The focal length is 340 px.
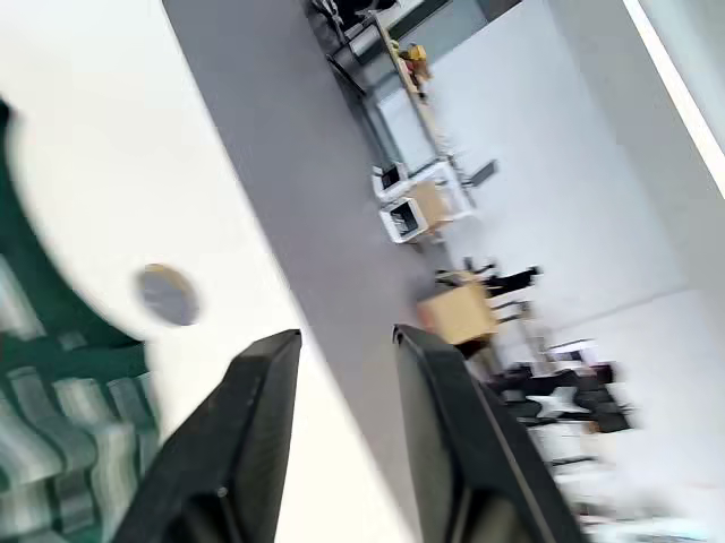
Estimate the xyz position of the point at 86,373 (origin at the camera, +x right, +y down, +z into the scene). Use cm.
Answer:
(-16.7, 4.9, 20.9)

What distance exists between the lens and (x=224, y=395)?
0.215ft

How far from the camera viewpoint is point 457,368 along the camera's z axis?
0.234 ft

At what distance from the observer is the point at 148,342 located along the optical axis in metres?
0.244

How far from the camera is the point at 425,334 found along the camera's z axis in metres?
0.088

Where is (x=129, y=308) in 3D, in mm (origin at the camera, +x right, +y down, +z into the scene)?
(-161, 10, 239)

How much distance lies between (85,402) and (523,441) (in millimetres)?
242

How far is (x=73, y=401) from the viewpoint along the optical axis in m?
0.198

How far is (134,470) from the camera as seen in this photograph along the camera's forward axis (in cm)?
20.9

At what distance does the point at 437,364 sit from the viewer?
72mm

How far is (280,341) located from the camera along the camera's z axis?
0.085 metres

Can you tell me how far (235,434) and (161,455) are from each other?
1.2 cm

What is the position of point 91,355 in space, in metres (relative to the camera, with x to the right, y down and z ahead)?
(-0.168, 0.039, 0.214)

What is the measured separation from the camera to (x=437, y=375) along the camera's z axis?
0.070 metres
